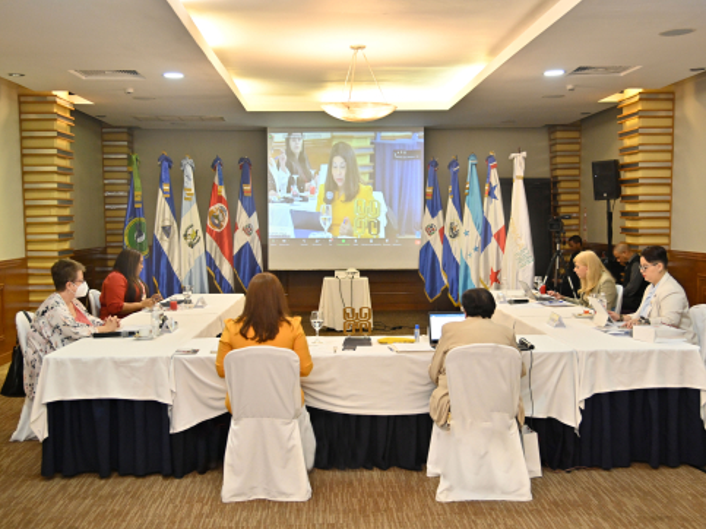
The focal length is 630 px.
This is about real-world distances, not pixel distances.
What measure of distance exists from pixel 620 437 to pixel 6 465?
150 inches

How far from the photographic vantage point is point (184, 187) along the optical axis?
31.3 ft

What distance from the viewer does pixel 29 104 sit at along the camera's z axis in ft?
24.3

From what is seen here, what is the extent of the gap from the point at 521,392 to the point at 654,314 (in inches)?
54.7

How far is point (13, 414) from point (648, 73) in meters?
6.85

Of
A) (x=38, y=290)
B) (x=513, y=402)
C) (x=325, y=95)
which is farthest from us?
(x=325, y=95)

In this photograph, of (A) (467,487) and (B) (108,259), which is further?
(B) (108,259)

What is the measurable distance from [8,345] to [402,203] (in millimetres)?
5901

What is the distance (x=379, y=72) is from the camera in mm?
8040

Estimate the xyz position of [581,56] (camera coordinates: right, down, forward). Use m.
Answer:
(2.16, -1.97, 5.88)

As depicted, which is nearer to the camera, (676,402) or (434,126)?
(676,402)

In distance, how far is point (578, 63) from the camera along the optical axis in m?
6.16

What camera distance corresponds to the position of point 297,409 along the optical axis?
3.37 metres

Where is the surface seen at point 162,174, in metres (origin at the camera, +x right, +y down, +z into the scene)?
(-2.82, -1.33, 9.36)

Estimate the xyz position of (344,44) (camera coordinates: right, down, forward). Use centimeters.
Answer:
(-9, -229, 652)

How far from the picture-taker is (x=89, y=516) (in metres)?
3.27

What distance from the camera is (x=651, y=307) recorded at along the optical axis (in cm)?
443

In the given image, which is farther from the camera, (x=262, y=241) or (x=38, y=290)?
(x=262, y=241)

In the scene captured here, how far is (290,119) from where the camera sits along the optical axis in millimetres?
9678

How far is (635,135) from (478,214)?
2.41 m

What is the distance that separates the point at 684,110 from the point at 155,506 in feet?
23.0

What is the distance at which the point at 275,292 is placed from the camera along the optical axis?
3465 mm

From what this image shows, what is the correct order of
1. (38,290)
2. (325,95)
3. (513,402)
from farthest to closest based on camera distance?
(325,95) > (38,290) > (513,402)
